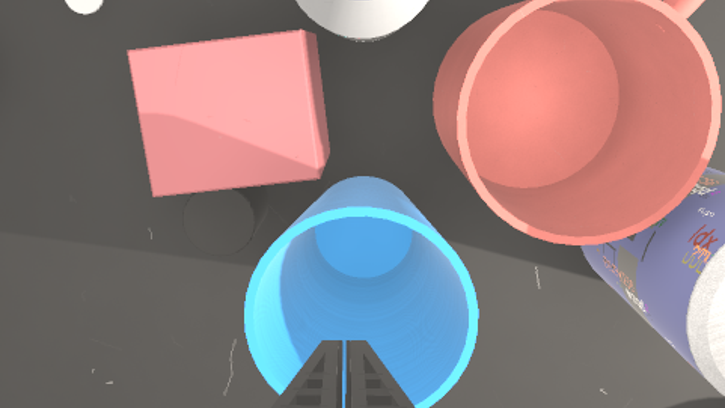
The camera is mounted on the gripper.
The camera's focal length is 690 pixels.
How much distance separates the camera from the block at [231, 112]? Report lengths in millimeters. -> About 249 mm
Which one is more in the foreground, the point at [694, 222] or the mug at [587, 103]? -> The point at [694, 222]
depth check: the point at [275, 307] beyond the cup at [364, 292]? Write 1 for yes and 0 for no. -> 0
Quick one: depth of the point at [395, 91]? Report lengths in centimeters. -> About 32 cm
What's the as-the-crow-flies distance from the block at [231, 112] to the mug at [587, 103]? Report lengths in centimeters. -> About 16 cm
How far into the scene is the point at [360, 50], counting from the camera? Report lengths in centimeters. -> About 31 cm
